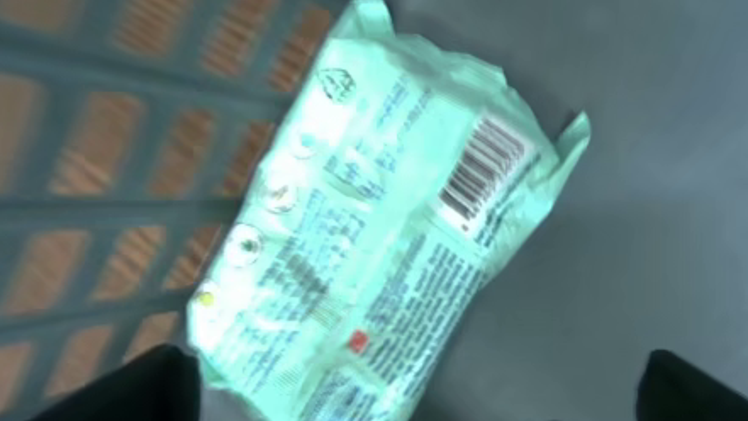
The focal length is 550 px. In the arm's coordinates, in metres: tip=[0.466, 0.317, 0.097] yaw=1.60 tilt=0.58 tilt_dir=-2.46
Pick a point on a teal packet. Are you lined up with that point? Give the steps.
Teal packet: pixel (413, 174)
Where the gripper would land: (494, 298)
Gap right in the picture ≈ -0.017 m
Gap up in the picture ≈ 0.036 m
Picture right, in the arm's axes = (cos(yaw), sin(yaw)) = (cos(1.60), sin(1.60)) = (-0.029, 1.000)
Picture up, in the arm's axes = (-sin(yaw), cos(yaw)) = (-1.000, -0.029)
Move = gap right · picture right + gap up · picture up = -0.017 · (-0.029, 1.000) + 0.036 · (-1.000, -0.029) = (-0.036, -0.018) m
Target = tip + move = (0.466, 0.317) + (-0.036, -0.018) = (0.430, 0.299) m
Length of the move = √((-0.036)² + (-0.018)²) = 0.040 m
Lined up (within 0.02 m)? 0.040 ≥ 0.02, so no
